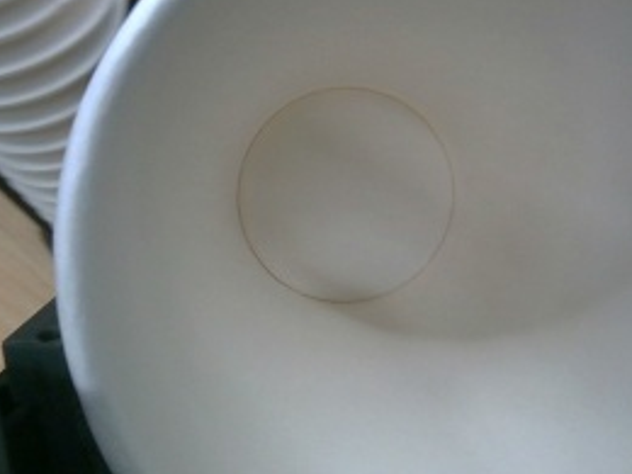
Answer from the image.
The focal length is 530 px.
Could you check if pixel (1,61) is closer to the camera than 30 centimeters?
Yes
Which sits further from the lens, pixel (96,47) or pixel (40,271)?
Pixel (40,271)
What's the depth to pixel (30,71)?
19 centimeters
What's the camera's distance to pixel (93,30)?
20 centimeters
